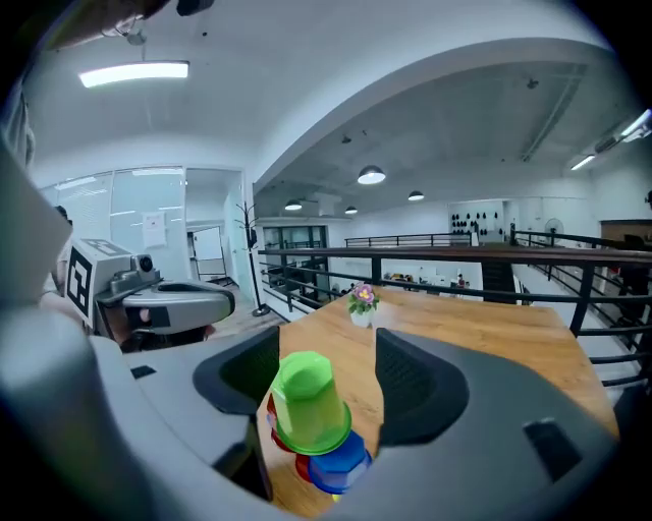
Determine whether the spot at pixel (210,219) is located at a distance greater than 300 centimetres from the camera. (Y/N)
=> Y.
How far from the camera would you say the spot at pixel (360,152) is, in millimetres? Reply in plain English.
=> The spot at pixel (360,152) has a depth from the camera of 3455 millimetres.
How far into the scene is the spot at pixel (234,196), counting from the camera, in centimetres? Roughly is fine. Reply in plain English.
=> Along the camera's viewing axis, the spot at pixel (234,196) is 251 centimetres out.
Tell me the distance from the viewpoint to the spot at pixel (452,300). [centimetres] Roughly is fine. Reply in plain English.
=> In camera coordinates, the spot at pixel (452,300) has a depth of 57 centimetres.
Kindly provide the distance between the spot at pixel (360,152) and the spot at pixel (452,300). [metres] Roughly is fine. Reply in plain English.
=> The actual distance between the spot at pixel (360,152) and the spot at pixel (452,300) is close to 4.08 metres.
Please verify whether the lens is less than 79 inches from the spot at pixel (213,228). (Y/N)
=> N.
